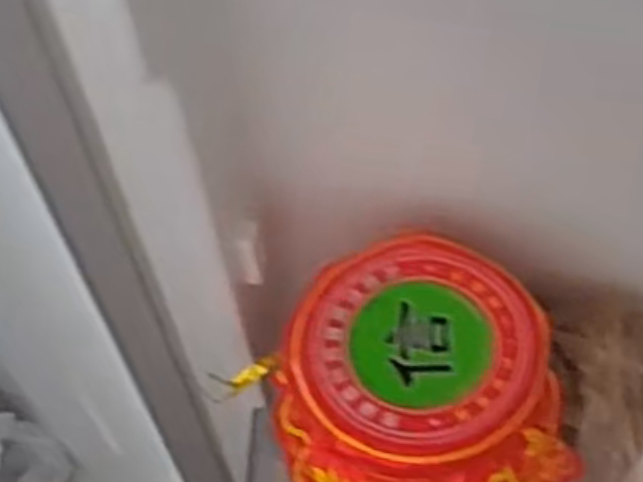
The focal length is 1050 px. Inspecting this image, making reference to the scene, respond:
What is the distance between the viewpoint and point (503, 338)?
0.335 metres

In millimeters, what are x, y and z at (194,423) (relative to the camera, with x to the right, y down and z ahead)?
(-59, 86, 491)

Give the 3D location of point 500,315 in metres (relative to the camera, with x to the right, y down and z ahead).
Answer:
(0.059, 0.025, 0.340)

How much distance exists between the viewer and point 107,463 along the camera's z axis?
0.710 m

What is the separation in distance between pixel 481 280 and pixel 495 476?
0.214ft

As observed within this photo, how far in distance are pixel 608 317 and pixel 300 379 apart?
0.417ft

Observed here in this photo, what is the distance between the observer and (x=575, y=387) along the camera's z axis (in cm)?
37.3

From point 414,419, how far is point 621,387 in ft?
0.298

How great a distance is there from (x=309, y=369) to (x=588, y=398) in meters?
0.108

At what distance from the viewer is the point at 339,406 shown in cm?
32.5

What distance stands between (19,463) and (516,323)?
17.77 inches

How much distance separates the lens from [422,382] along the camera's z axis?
0.328 m

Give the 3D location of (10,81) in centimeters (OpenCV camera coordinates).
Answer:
(-9.7, -4.9, 34.4)

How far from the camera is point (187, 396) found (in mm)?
479

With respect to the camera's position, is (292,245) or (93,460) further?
(93,460)

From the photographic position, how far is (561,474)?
13.72 inches

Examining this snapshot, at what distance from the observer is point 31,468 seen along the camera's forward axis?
684 millimetres

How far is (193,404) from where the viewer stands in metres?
0.479
